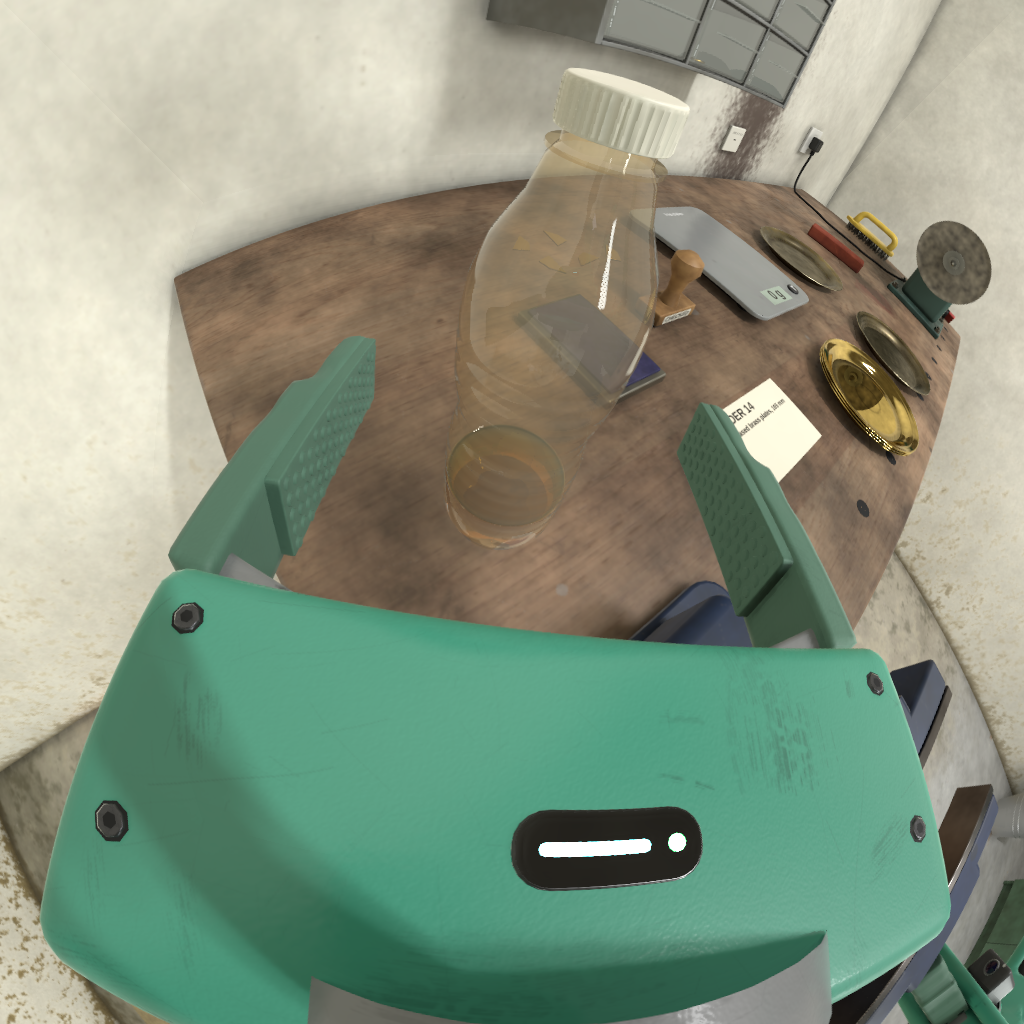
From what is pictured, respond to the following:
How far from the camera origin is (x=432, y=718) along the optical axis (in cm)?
4.1

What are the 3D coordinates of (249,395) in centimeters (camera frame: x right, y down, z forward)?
(-18.5, -8.2, 27.9)

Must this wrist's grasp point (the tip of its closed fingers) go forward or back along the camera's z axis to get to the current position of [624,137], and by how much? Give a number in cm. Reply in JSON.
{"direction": "back", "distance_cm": 6.6}

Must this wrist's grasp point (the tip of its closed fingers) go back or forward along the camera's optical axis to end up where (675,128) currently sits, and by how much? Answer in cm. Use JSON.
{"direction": "back", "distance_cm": 6.7}

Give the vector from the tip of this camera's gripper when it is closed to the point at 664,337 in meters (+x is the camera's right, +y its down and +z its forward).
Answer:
(0.130, -0.121, 0.238)

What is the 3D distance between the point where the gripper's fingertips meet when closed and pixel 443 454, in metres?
0.15

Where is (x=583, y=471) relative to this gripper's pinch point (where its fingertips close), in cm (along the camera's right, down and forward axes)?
(3.8, 1.0, 15.4)

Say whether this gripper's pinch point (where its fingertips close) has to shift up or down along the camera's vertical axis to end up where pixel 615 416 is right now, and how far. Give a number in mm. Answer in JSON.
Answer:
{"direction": "up", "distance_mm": 33}

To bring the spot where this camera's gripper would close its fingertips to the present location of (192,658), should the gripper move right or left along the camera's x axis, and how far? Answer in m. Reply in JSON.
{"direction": "left", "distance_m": 0.042}

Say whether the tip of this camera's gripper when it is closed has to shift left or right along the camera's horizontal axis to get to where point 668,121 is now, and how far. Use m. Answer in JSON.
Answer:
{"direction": "right", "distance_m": 0.026}

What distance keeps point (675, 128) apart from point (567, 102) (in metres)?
0.03

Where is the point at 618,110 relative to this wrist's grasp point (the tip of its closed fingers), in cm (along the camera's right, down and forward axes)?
(1.4, -4.9, -7.2)

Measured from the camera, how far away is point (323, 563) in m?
0.24

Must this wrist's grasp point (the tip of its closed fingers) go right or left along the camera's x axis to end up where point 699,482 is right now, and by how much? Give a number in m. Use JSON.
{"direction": "right", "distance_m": 0.050}

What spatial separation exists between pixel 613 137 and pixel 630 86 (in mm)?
17

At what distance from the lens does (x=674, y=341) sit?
14.93 inches

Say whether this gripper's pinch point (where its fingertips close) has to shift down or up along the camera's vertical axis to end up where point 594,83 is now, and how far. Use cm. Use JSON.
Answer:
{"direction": "up", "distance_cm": 5.5}

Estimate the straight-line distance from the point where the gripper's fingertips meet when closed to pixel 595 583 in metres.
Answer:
0.15

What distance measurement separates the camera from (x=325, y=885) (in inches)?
1.06
